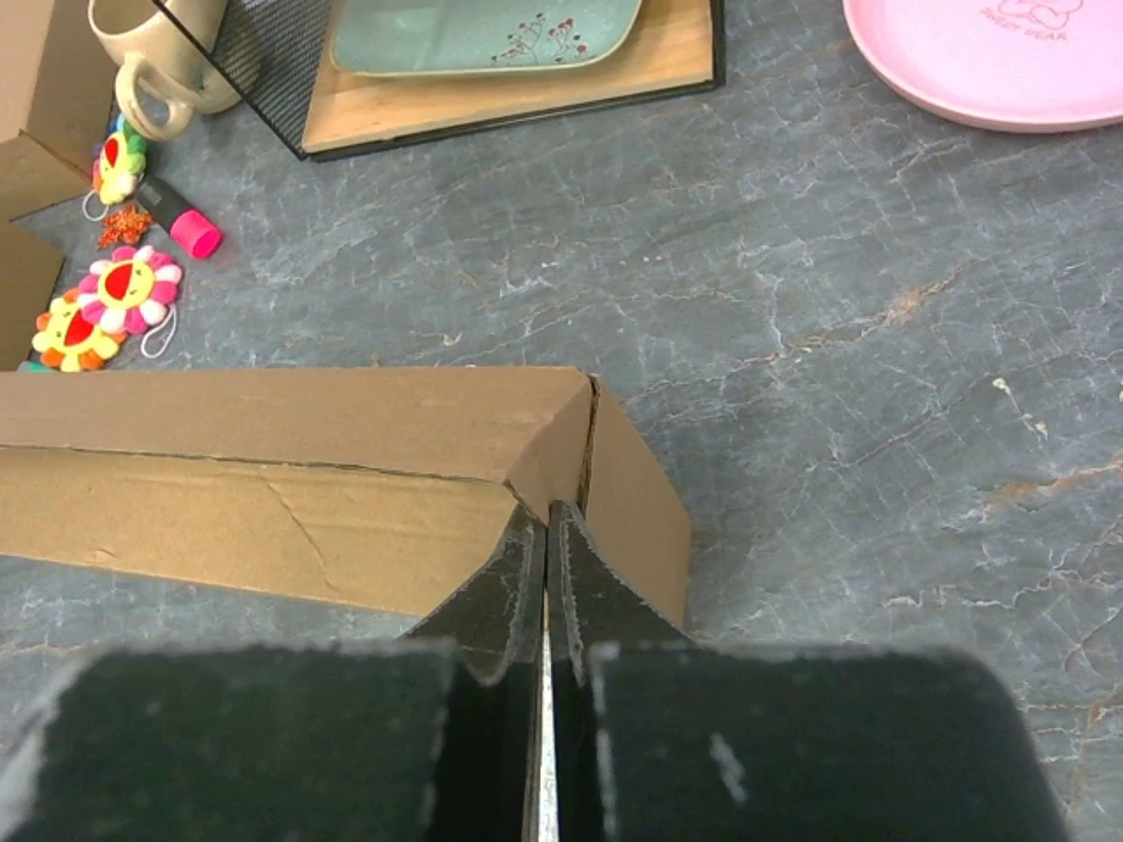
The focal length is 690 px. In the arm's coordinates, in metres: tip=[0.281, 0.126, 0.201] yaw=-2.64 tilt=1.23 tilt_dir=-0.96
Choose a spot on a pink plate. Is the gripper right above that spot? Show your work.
Pink plate: pixel (1008, 65)
Where the gripper would land: (549, 518)
Error right in the image ≈ 0.187 m
Error up in the image ≈ 0.258 m
Image right, in the arm's axes = (cos(yaw), sin(yaw)) = (cos(-2.64), sin(-2.64)) = (-0.877, -0.481)
Image up, in the arm's axes = (-sin(yaw), cos(yaw)) = (0.481, -0.877)
Move = error right · image right + error up · image up = 0.187 · (-0.877, -0.481) + 0.258 · (0.481, -0.877) = (-0.040, -0.316) m
Goal = tip + move = (0.281, 0.126) + (-0.040, -0.316) = (0.241, -0.190) m
Length of the move = √((-0.040)² + (-0.316)²) = 0.319 m
Lined up (within 0.02 m)? 0.319 ≥ 0.02, so no
